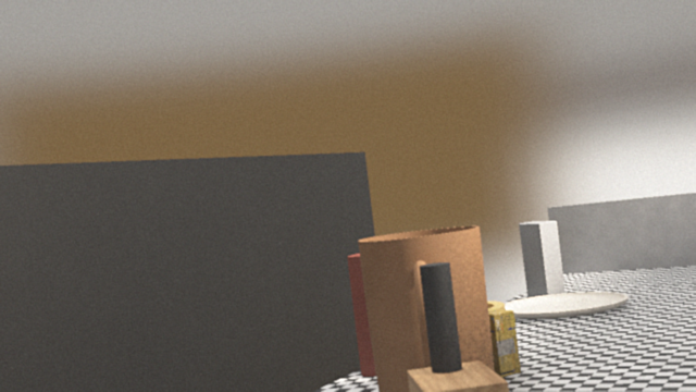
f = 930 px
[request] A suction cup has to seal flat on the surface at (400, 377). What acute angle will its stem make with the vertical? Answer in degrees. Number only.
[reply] 88
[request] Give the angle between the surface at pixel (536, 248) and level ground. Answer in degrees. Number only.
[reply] 90
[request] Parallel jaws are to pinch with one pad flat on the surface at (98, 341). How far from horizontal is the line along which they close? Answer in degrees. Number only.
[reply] 0
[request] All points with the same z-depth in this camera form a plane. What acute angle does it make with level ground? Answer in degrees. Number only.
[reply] 90
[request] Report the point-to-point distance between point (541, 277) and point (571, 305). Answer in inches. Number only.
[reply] 3.1
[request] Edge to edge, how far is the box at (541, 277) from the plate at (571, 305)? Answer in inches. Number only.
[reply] 0.2
